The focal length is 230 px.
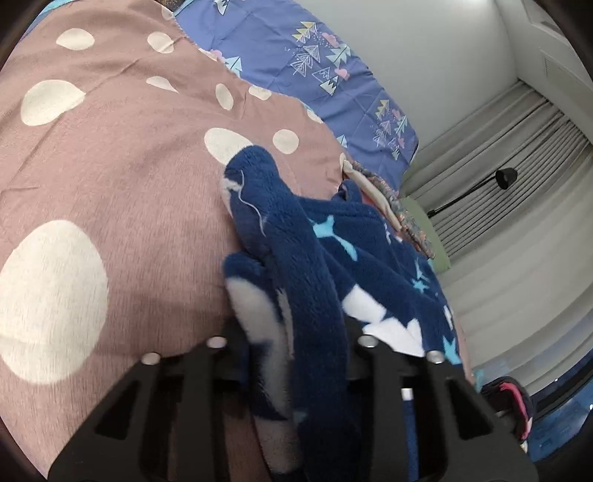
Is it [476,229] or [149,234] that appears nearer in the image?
[149,234]

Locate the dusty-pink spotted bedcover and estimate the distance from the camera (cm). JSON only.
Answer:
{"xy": [111, 185], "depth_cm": 9.1}

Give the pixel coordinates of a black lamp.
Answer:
(506, 178)

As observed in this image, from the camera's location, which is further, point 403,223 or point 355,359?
point 403,223

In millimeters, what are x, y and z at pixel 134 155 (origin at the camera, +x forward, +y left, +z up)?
(112, 102, 56)

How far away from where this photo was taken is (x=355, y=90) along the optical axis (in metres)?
0.89

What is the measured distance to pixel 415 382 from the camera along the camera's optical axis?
0.200 feet

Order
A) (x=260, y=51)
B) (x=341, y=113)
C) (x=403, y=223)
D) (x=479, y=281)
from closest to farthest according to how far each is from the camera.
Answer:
(x=403, y=223) → (x=260, y=51) → (x=341, y=113) → (x=479, y=281)

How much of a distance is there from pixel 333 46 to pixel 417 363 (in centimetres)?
112.4

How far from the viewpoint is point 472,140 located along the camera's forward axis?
1217 millimetres

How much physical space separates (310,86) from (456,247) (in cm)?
126.2

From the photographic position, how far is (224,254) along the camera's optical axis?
0.403 feet

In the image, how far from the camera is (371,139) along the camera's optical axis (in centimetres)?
108.1

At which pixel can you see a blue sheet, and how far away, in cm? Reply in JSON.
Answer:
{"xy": [315, 74], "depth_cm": 77.5}

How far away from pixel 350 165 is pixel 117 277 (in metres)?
0.63

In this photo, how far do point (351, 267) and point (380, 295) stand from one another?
2.6 centimetres

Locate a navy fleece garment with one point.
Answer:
(315, 259)

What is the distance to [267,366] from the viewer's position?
0.08 m

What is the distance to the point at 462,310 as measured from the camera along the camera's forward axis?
3.515ft

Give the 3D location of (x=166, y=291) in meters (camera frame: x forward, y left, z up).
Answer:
(0.088, 0.056, -0.022)

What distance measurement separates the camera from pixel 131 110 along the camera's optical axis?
0.13m
